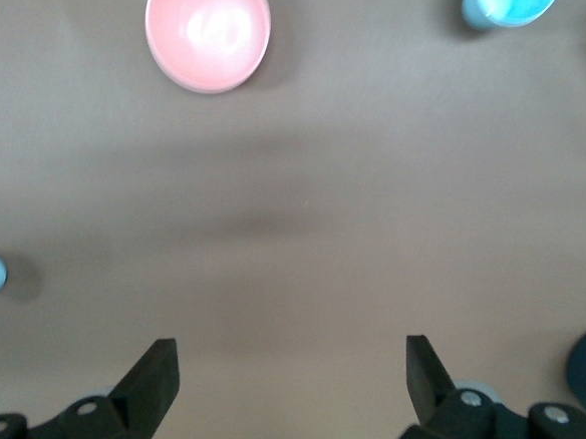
Prompt: pointing at the pink bowl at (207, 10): required horizontal and vertical move
Response: 11.6 cm to the left and 24.5 cm up.

Prompt: how far ahead along the gripper direction is the pink bowl
Response: About 31.3 cm, forward only.

